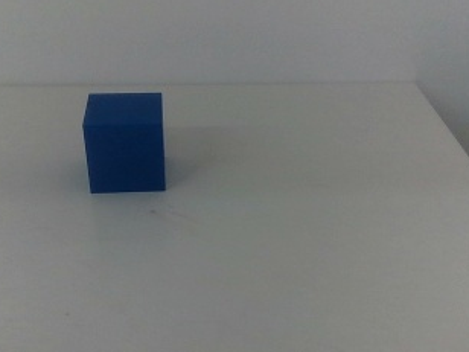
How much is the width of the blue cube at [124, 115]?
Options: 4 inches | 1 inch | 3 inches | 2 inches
2 inches

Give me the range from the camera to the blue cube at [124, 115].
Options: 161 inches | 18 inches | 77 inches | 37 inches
18 inches

